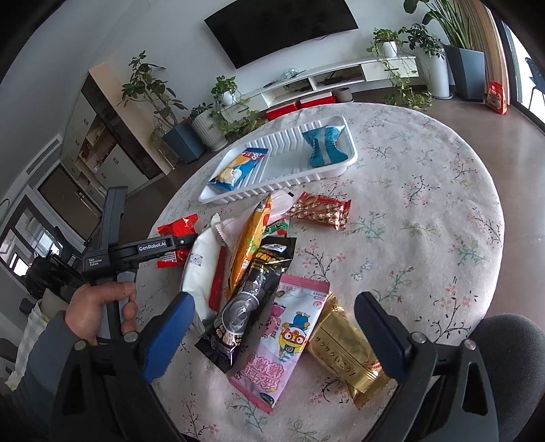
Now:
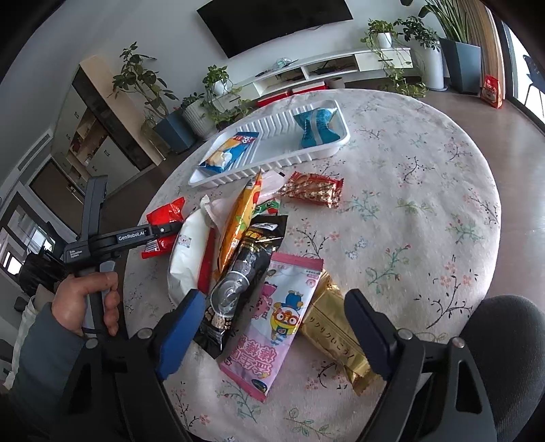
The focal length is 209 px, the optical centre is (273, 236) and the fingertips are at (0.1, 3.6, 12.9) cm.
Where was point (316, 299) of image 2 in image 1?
[322, 320]
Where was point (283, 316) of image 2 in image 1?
[290, 336]
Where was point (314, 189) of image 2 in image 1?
[322, 210]
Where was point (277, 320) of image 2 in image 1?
[285, 339]
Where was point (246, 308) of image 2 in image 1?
[256, 326]
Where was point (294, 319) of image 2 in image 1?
[301, 338]
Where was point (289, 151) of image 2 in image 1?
[298, 170]
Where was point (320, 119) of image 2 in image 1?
[328, 138]
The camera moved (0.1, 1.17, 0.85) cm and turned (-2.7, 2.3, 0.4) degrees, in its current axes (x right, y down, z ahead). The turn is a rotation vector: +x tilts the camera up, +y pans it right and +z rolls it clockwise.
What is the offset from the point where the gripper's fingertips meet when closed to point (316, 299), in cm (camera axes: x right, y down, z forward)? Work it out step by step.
In image 1: (322, 320)
Lens distortion: small
Without the rotation = (322, 320) rotated by (2.7, -2.3, -0.4) degrees = (313, 308)
Shift in y = 308 - 299 = 9 px, too small to triangulate
Depth by eye: about 14.9 cm
Right of the camera: about 3.2 cm
Down from the camera: about 4.7 cm
From the fingertips = (right, down, depth) - fingertips = (3.2, 4.7, 14.9) - (0.1, 3.6, 12.9) = (3.1, 1.1, 2.0) cm
Between the fingers? no
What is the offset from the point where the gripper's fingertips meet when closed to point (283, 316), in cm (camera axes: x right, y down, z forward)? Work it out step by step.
In image 1: (290, 336)
Lens distortion: small
Without the rotation = (290, 336) rotated by (2.7, -2.3, -0.4) degrees = (282, 324)
Shift in y = 324 - 316 = 8 px, too small to triangulate
Depth by eye: about 14.3 cm
Right of the camera: about 0.7 cm
Down from the camera: about 5.9 cm
From the fingertips = (right, down, depth) - fingertips = (0.7, 5.9, 14.3) - (0.1, 3.6, 12.9) = (0.6, 2.3, 1.4) cm
Between the fingers? no
